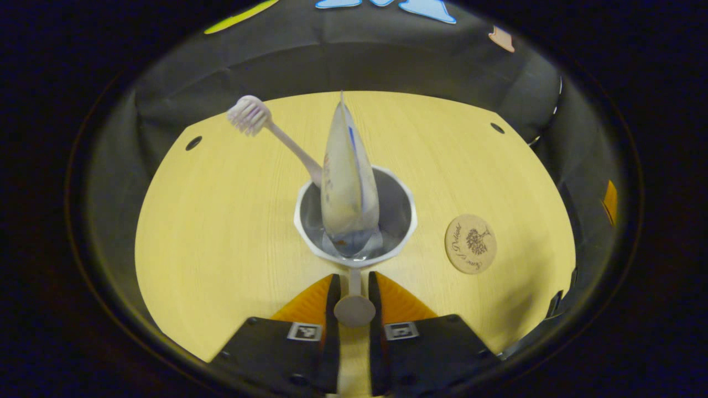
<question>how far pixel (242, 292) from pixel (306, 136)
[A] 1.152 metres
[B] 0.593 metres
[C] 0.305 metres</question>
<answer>C</answer>
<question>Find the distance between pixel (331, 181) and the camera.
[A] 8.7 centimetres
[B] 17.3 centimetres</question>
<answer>A</answer>
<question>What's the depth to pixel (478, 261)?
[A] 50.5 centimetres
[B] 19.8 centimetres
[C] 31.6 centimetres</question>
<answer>B</answer>
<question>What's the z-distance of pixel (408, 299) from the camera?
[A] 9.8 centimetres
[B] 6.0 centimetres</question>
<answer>A</answer>
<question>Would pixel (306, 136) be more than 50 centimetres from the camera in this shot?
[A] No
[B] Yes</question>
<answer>A</answer>
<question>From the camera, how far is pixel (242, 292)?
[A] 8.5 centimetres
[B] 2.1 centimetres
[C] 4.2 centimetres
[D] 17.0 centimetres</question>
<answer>D</answer>
